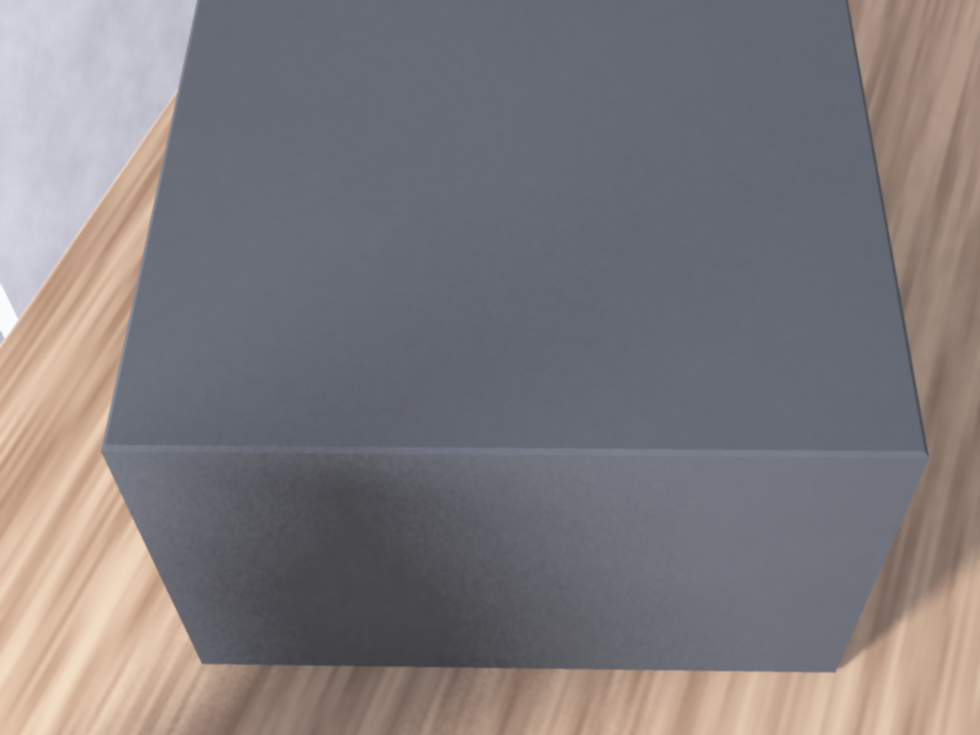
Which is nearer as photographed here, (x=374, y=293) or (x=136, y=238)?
(x=374, y=293)

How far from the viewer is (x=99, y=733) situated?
29.6cm

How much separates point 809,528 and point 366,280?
89 mm

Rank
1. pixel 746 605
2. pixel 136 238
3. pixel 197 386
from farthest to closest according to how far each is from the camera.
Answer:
pixel 136 238, pixel 746 605, pixel 197 386

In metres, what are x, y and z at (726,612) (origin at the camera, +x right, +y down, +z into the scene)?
(0.046, 0.048, 0.277)

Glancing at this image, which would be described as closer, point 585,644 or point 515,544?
point 515,544

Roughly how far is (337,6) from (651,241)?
88 millimetres

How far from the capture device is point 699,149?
0.267 m

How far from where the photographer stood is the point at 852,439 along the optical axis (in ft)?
0.753

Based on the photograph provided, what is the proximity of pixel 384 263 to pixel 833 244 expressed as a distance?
80 mm

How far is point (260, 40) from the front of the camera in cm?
28.7

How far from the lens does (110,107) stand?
1451 millimetres

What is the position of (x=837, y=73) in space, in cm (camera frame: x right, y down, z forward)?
(6.8, -5.7, 27.8)

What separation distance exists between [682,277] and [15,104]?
1165mm

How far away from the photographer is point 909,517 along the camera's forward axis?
32.1 cm

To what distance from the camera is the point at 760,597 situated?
27.1 cm

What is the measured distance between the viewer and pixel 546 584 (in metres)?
0.268

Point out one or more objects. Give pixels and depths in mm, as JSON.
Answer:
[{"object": "box", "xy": [518, 337], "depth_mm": 243}]
